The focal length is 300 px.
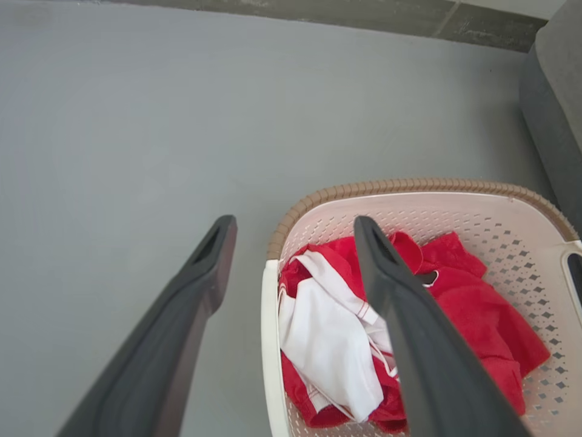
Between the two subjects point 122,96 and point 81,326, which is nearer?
point 81,326

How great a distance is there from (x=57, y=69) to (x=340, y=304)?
1.542 feet

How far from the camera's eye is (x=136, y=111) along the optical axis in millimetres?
381

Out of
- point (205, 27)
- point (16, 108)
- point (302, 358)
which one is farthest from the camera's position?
point (205, 27)

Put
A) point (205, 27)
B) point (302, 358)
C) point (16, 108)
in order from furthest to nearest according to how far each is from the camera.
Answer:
point (205, 27)
point (16, 108)
point (302, 358)

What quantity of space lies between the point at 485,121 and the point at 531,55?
0.12 meters

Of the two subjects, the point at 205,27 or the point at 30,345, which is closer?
the point at 30,345

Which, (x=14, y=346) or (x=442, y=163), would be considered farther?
(x=442, y=163)

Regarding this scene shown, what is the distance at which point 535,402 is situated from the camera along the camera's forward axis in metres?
0.25

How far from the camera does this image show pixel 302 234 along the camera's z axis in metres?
0.28

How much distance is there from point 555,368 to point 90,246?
471 millimetres

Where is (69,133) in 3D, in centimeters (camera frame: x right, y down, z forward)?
(-27.7, -10.7, 35.5)

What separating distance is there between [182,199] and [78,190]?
0.12 meters

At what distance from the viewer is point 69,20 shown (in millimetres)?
402

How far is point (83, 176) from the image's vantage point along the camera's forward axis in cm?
34.3

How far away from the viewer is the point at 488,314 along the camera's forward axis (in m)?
0.29

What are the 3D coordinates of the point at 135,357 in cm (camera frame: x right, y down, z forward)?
(-3.2, 2.9, 6.1)

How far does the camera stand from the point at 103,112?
372 millimetres

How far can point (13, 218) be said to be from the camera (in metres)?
0.31

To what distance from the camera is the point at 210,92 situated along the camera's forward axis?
413mm

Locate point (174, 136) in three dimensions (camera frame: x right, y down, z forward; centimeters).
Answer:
(-15.2, -10.8, 38.2)

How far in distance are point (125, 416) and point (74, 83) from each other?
46.8 cm

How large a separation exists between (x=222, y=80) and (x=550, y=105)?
0.44 m
